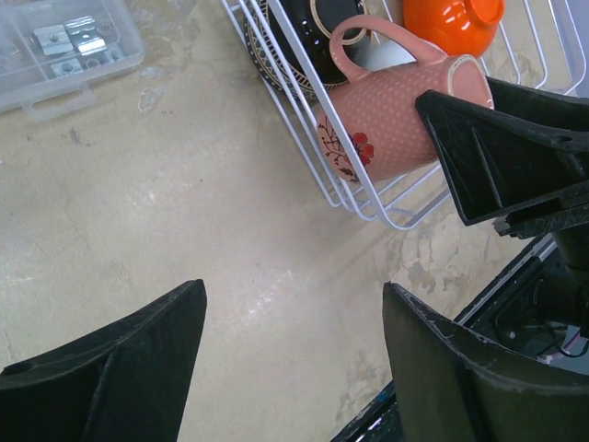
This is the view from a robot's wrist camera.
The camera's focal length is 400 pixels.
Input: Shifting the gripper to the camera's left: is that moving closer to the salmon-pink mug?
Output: No.
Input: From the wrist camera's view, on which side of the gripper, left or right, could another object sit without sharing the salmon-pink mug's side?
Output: Left.
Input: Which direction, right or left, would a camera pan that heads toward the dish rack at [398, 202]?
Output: Right.
